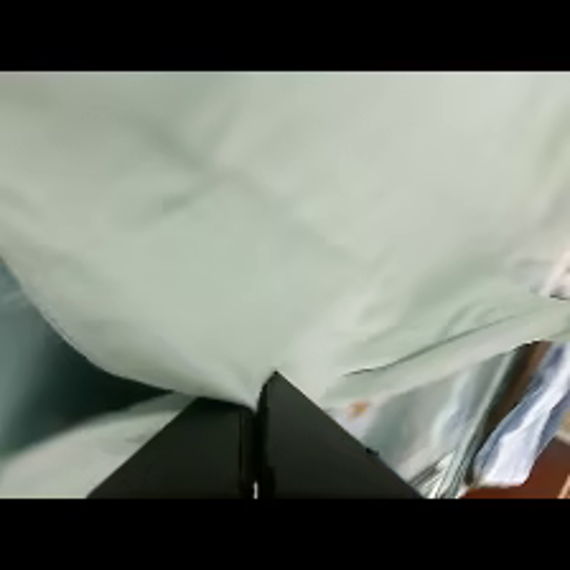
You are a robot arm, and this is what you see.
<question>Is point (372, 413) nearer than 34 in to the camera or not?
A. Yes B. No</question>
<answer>A.</answer>
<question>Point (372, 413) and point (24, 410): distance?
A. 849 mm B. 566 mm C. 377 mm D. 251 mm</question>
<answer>C.</answer>
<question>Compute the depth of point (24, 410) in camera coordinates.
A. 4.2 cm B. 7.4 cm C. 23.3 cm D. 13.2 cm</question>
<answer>C.</answer>
